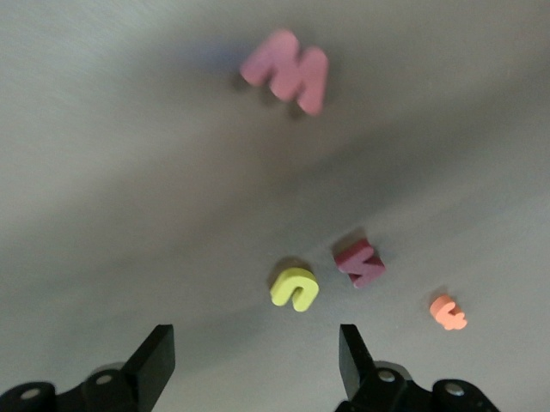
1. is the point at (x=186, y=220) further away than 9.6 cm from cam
yep
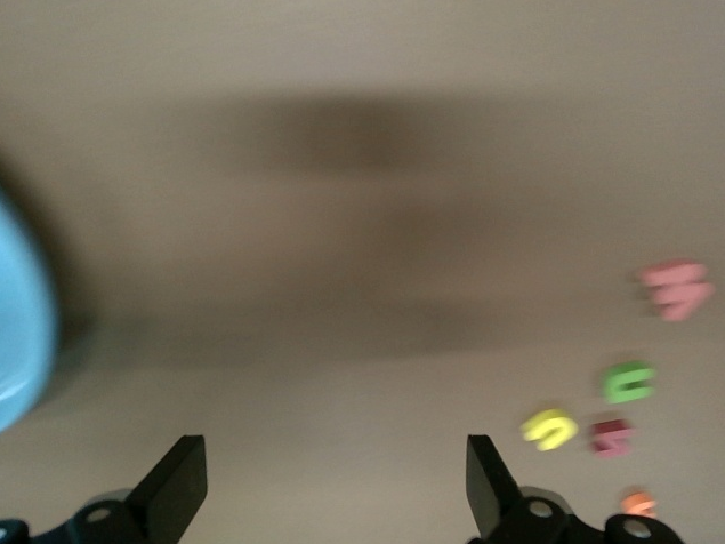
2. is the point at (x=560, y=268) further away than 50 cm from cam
nope
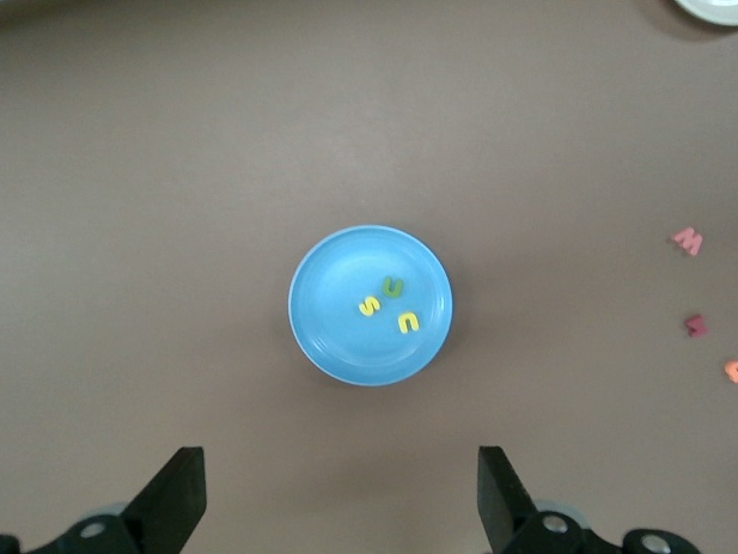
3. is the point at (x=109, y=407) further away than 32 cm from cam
yep
